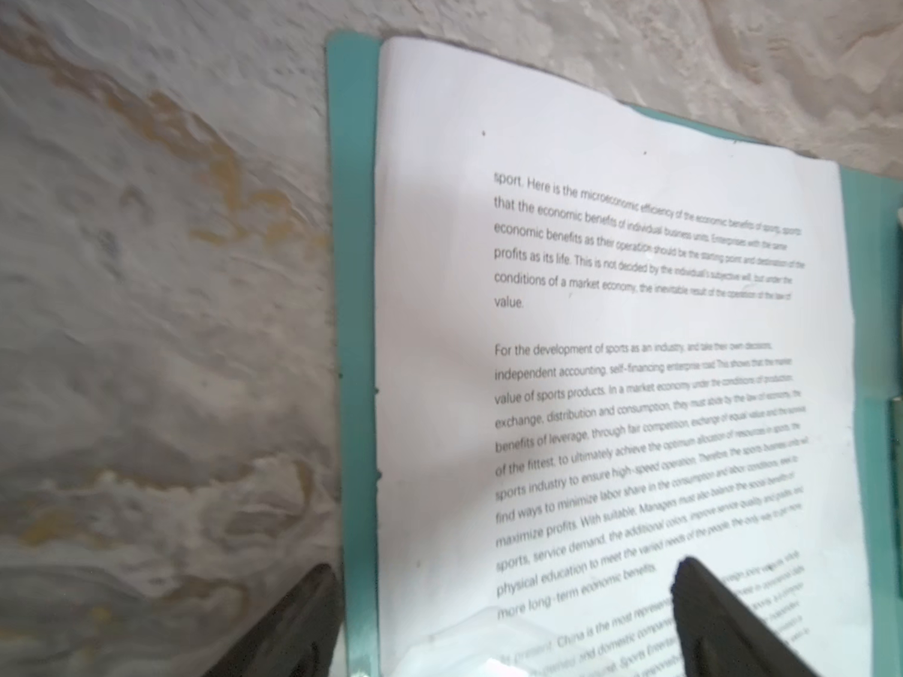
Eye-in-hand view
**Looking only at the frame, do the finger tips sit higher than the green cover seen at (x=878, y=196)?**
No.

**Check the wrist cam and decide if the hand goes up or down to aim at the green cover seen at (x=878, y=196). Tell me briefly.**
Up, in the image.

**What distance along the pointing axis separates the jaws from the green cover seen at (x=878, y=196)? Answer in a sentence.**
The green cover seen at (x=878, y=196) is 154 millimetres ahead.

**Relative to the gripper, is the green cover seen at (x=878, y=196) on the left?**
No

